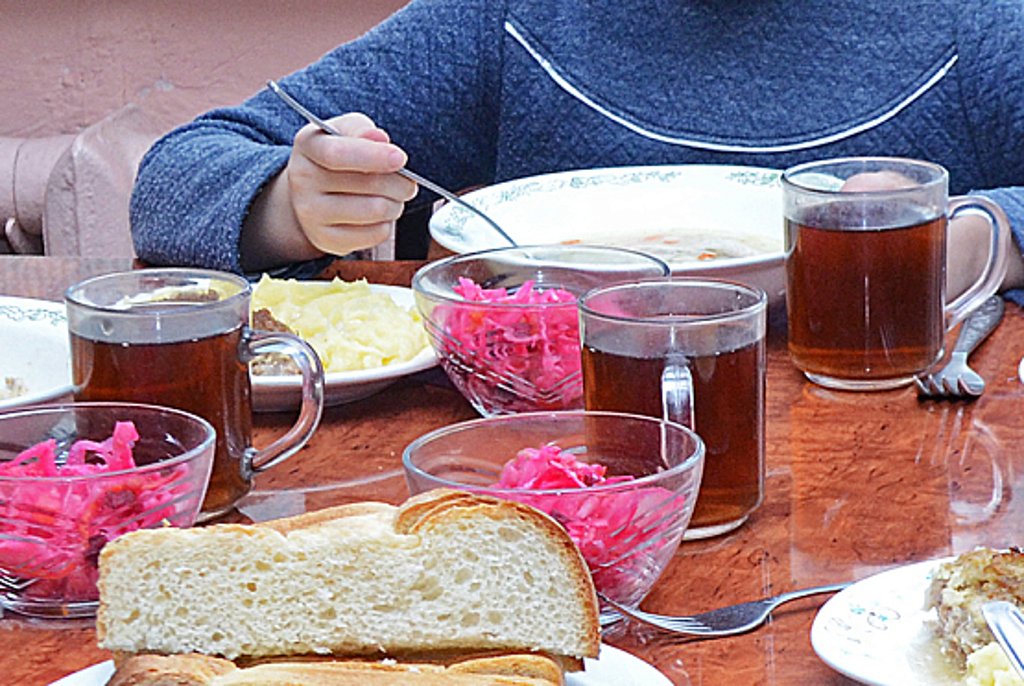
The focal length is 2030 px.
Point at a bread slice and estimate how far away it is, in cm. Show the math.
Pixel: (355, 583)
Endpoints: (100, 591), (591, 579)
Apparent size = sqrt((591 - 100)^2 + (591 - 579)^2) = 491 px
Physical size: about 14.2 cm
Depth = focal length * physical size / apparent size = 2030 * 14.2 / 491 = 58.7 cm
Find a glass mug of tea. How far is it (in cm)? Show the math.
Pixel: (687, 377)
Endpoints: (635, 283), (757, 506)
Apparent size = sqrt((757 - 635)^2 + (506 - 283)^2) = 254 px
Physical size: about 9.0 cm
Depth = focal length * physical size / apparent size = 2030 * 9.0 / 254 = 71.9 cm
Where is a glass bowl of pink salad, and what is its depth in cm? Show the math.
Pixel: (580, 482)
Endpoints: (414, 441), (690, 511)
Apparent size = sqrt((690 - 414)^2 + (511 - 441)^2) = 285 px
Physical size: about 9.4 cm
Depth = focal length * physical size / apparent size = 2030 * 9.4 / 285 = 67.0 cm
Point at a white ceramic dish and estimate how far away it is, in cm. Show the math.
Pixel: (633, 212)
Endpoints: (434, 212), (781, 220)
Apparent size = sqrt((781 - 434)^2 + (220 - 212)^2) = 347 px
Physical size: about 18.9 cm
Depth = focal length * physical size / apparent size = 2030 * 18.9 / 347 = 110.6 cm
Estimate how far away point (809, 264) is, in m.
0.867
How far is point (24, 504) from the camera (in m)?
0.648
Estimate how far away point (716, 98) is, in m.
1.307
